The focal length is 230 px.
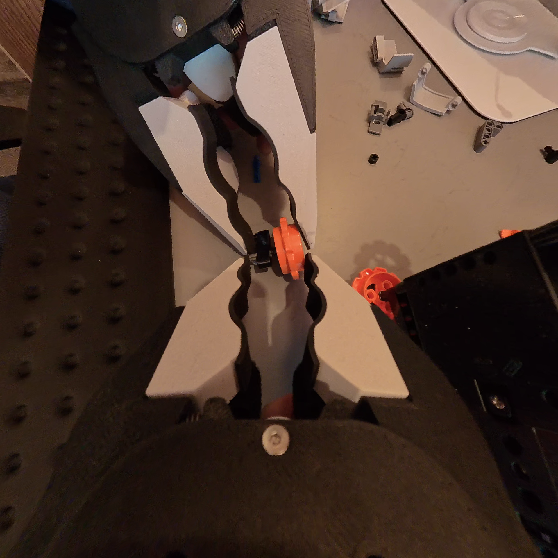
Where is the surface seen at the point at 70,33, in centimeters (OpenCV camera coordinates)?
(-18.2, -21.3, 20.4)

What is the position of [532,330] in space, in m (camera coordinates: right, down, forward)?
(0.080, 0.016, 0.074)

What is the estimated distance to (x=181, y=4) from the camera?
0.088 m

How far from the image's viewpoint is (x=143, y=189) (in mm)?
163

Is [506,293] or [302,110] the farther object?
[302,110]

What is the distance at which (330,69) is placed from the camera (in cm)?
23.0

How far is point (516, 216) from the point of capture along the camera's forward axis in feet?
0.611

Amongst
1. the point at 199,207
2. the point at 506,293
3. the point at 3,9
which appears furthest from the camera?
the point at 3,9

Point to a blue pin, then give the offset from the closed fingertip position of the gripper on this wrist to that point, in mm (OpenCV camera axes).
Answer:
[256,169], offset (-18, -73, 35)

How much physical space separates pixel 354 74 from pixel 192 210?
0.208 meters

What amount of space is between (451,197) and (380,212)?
0.203 feet

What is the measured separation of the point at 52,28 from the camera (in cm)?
20.5

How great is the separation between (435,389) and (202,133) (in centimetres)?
13.8

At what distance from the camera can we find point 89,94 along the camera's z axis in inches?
7.23

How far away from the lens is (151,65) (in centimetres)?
10.7

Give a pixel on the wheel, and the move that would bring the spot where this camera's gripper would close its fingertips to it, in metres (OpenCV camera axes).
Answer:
[288, 250], offset (0.005, -0.001, -0.018)

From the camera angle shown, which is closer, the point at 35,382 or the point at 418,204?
the point at 35,382

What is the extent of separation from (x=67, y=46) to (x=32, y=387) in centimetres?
27.0

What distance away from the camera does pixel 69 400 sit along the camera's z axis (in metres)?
0.122
